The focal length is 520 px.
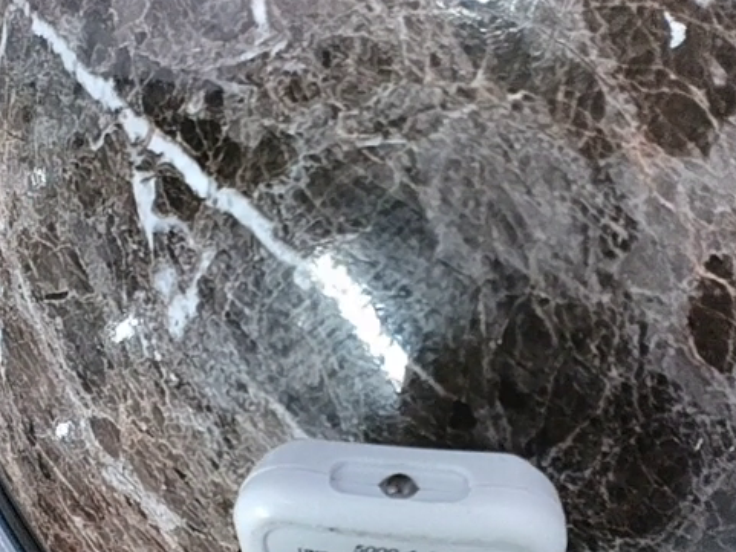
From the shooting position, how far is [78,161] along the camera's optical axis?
0.14m

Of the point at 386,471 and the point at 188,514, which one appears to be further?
the point at 188,514

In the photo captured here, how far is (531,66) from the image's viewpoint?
0.08 meters

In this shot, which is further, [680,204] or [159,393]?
[159,393]

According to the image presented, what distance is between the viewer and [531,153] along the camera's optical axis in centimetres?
8.4

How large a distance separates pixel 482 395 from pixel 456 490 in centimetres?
3.2

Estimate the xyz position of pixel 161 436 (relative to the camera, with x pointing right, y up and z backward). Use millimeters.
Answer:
(-61, -46, -140)

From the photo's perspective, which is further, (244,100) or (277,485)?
(244,100)

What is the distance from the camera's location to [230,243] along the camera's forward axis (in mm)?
115

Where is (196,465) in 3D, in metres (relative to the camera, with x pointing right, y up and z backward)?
(-0.049, -0.053, -0.136)

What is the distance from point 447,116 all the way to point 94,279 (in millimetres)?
112

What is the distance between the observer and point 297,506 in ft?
0.22

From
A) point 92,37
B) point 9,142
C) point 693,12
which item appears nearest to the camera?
point 693,12

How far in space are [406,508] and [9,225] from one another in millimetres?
175

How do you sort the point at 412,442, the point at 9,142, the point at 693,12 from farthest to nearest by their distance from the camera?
the point at 9,142, the point at 412,442, the point at 693,12

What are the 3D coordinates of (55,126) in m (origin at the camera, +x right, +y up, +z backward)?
(-0.097, 0.048, -0.140)

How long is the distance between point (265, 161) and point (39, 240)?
0.330 ft

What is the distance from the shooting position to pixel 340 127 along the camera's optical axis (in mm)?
99

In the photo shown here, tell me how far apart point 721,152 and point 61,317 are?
0.18 m

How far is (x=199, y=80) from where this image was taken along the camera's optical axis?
0.11 metres

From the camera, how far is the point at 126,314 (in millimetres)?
137

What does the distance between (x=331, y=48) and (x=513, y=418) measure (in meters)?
0.08

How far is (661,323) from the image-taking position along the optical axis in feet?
0.26
